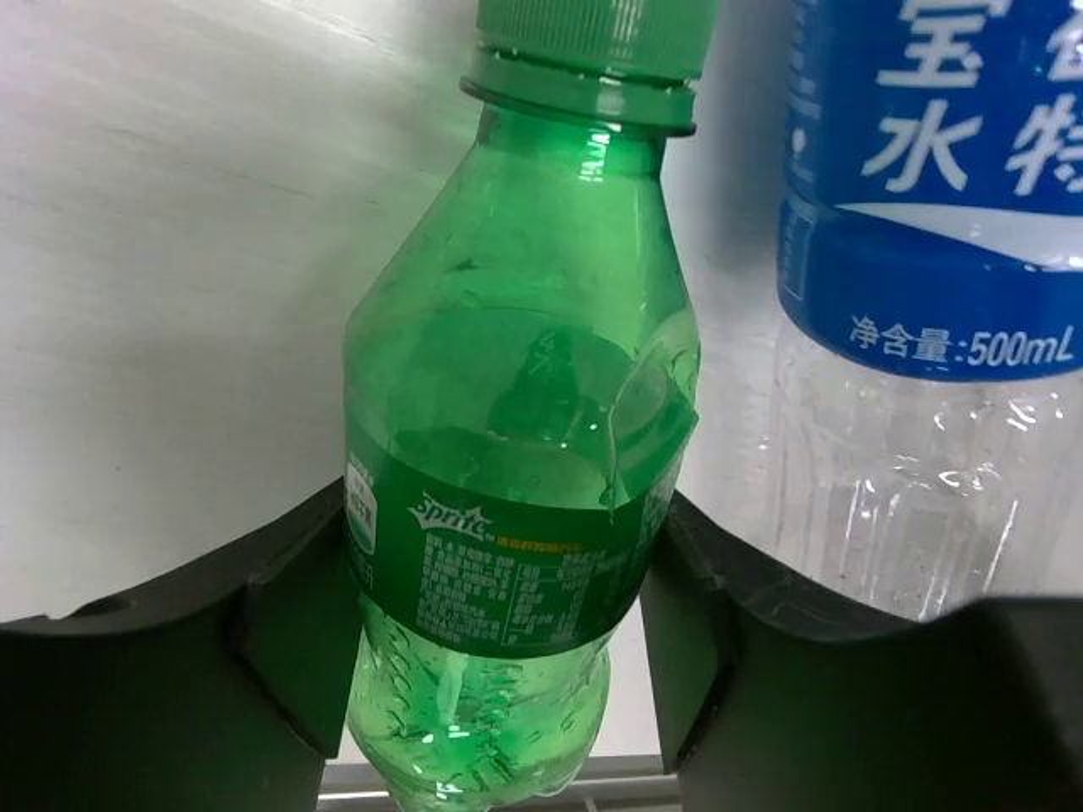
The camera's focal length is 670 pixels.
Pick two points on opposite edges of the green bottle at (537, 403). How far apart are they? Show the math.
Real size ≈ 5.2 cm
Opposite edges: (346, 395), (695, 411)
Size in the image = sqrt((695 - 346)^2 + (411 - 395)^2) = 349 px
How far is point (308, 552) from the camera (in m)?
0.102
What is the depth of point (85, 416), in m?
0.130
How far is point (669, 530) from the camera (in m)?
0.110
